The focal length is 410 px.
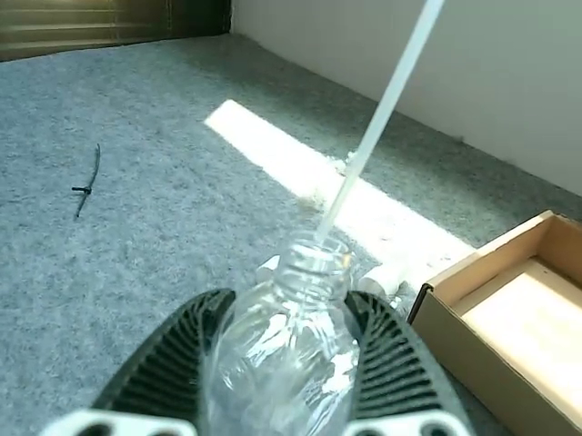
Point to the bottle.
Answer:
(286, 363)

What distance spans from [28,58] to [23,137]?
0.224m

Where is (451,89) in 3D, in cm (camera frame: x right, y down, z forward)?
(17.2, -14.8, 47.0)

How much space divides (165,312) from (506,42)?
40.3 centimetres

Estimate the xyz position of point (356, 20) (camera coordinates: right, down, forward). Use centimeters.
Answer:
(7.1, -25.3, 52.4)

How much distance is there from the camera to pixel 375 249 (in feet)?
1.036

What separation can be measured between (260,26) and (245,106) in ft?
0.780

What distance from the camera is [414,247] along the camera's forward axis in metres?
0.322

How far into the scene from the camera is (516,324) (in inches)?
10.64

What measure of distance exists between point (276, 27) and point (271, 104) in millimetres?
198

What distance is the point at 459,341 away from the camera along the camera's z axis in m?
0.223

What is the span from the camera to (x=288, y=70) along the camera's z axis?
60.4 centimetres

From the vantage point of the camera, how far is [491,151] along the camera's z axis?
463 millimetres

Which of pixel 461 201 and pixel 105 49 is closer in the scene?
pixel 461 201

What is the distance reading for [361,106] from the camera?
0.531 metres

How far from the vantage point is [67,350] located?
8.75 inches

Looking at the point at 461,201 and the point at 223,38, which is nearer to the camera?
the point at 461,201

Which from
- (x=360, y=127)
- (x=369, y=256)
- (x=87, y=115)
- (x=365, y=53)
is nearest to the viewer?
(x=369, y=256)
